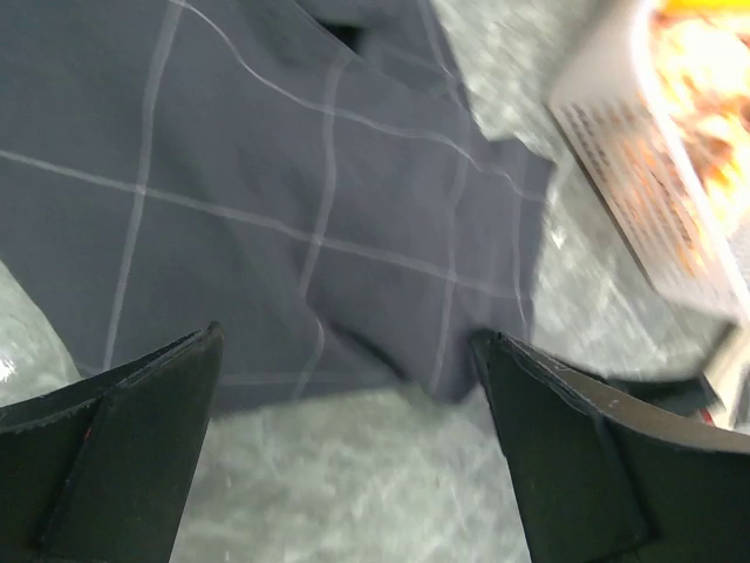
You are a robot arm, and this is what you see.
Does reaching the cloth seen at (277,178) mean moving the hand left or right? Left!
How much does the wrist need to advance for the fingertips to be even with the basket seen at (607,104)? Still 24.0 cm.
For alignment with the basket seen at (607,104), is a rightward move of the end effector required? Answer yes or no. yes
